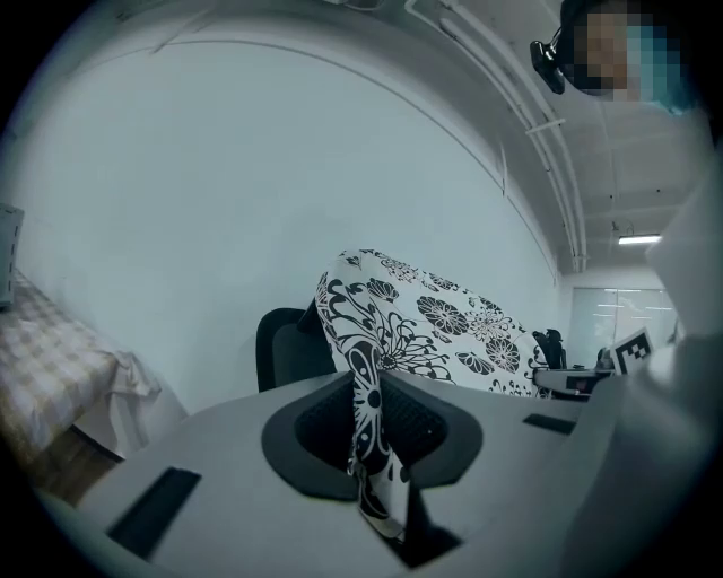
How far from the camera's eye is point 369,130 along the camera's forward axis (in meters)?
0.283

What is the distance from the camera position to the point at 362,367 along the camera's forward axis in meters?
0.098

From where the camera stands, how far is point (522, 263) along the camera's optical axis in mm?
475

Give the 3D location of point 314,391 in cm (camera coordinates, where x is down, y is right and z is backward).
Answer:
(5.2, -2.5, -7.6)

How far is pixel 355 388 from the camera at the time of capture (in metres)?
0.094

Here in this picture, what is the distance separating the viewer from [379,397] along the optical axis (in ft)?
0.306

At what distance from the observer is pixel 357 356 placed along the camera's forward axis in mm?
101

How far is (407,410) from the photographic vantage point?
0.235ft

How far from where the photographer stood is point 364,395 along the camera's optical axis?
3.67 inches

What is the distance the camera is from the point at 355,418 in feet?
0.289
